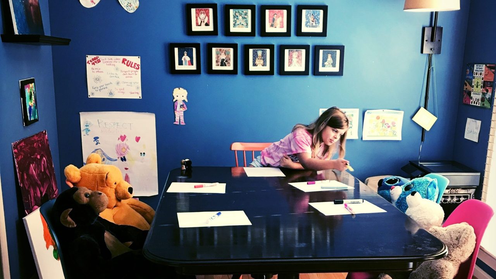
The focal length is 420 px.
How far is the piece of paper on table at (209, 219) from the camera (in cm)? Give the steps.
Edges: (177, 220), (248, 217)
Real size ≈ 28.6 cm
Apparent size = √((248 - 177)² + (220 - 217)²) = 71 px
Depth = focal length · real size / apparent size = 420 · 28.6 / 71 = 169.2 cm
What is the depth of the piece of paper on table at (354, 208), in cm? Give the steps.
Edges: (308, 203), (386, 211)
Real size ≈ 34.7 cm
Apparent size = √((386 - 308)² + (211 - 203)²) = 78 px
Depth = focal length · real size / apparent size = 420 · 34.7 / 78 = 186.8 cm
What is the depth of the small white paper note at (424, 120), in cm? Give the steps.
Edges: (416, 112), (433, 125)
Real size ≈ 16.9 cm
Apparent size = √((433 - 416)² + (125 - 112)²) = 21 px
Depth = focal length · real size / apparent size = 420 · 16.9 / 21 = 338.0 cm
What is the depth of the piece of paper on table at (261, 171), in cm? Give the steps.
Edges: (245, 172), (282, 172)
Real size ≈ 22.2 cm
Apparent size = 282 - 245 = 37 px
Depth = focal length · real size / apparent size = 420 · 22.2 / 37 = 252.0 cm
